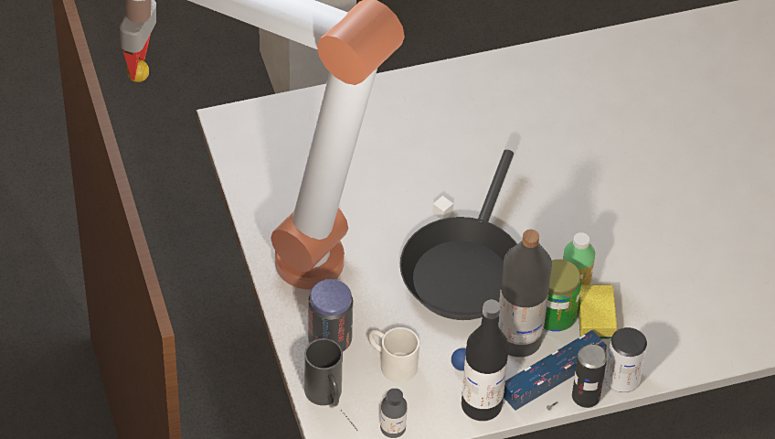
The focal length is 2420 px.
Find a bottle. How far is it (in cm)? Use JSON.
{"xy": [485, 367], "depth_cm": 431.4}
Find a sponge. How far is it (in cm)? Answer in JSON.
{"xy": [597, 310], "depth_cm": 456.9}
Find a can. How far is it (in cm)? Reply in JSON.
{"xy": [625, 359], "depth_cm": 441.2}
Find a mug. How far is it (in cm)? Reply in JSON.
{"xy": [398, 353], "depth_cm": 453.3}
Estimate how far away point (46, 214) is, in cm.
562.7
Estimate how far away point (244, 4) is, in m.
4.180
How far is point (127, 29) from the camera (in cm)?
445.9
